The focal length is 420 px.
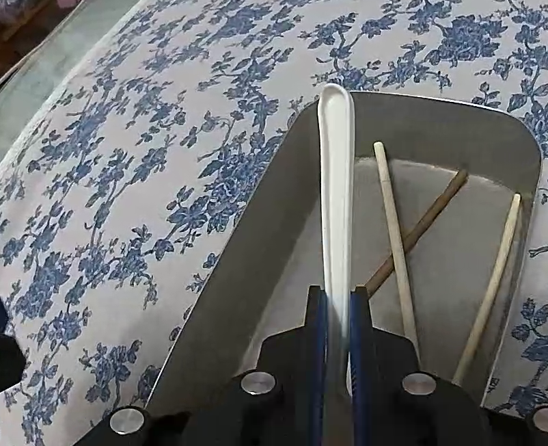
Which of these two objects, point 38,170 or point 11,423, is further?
point 38,170

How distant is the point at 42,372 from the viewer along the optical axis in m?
0.267

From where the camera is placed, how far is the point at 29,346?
28.5 centimetres

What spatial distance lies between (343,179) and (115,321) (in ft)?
0.659

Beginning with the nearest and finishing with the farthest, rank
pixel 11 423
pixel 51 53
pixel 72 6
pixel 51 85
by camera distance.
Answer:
1. pixel 11 423
2. pixel 51 85
3. pixel 51 53
4. pixel 72 6

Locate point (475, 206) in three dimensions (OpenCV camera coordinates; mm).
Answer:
(106, -8, 204)

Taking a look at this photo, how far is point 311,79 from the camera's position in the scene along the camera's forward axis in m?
0.308

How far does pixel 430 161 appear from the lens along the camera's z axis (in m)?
0.223

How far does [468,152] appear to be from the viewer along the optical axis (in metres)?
0.201

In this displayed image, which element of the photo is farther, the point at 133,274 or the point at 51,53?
the point at 51,53

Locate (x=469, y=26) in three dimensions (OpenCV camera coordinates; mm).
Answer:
(150, -154, 278)

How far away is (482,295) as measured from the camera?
7.15 inches

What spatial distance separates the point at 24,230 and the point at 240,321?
280mm

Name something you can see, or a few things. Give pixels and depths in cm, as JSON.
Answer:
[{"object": "white plastic fork", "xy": [336, 174], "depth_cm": 13.3}, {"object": "steel tray", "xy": [230, 270], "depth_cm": 19.4}]

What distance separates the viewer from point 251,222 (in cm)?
19.9

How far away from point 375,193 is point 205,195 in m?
0.118

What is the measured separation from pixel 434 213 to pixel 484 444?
0.164 meters

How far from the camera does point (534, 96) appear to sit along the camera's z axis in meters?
0.225
